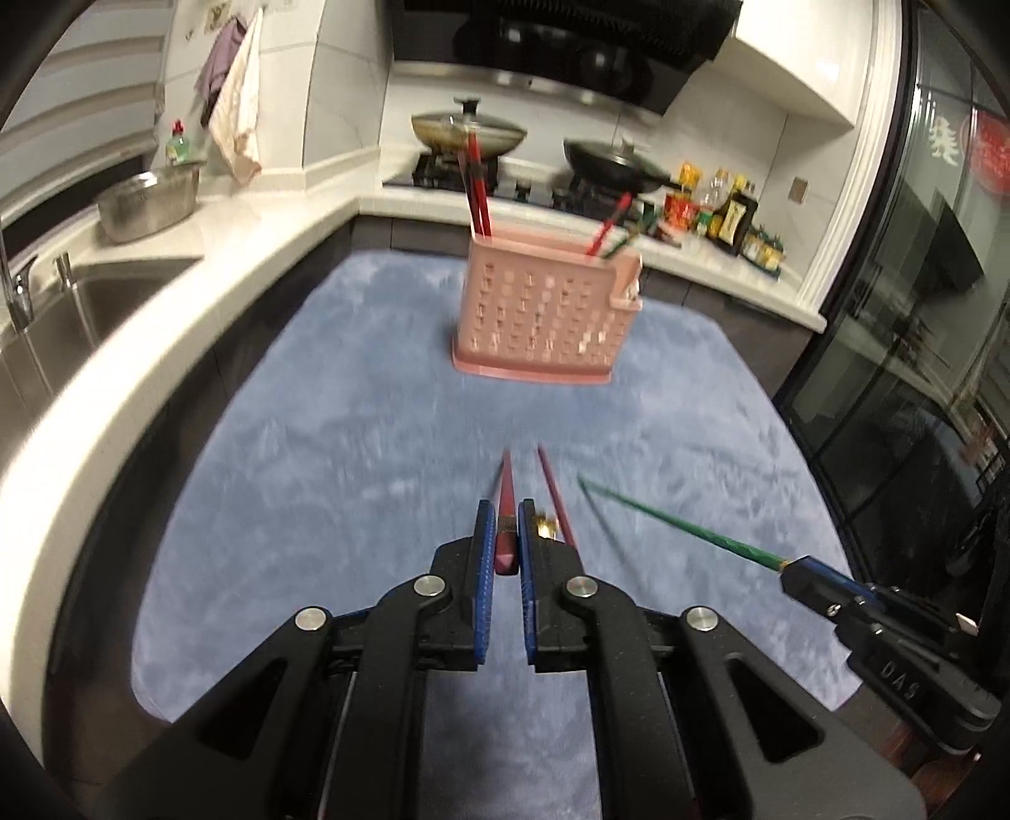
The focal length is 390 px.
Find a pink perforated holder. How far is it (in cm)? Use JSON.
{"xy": [545, 311], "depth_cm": 36.9}
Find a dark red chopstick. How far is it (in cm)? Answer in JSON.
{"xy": [545, 462], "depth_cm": 34.3}
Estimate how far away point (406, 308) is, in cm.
48.2
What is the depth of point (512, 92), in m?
0.966
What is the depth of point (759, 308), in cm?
87.9
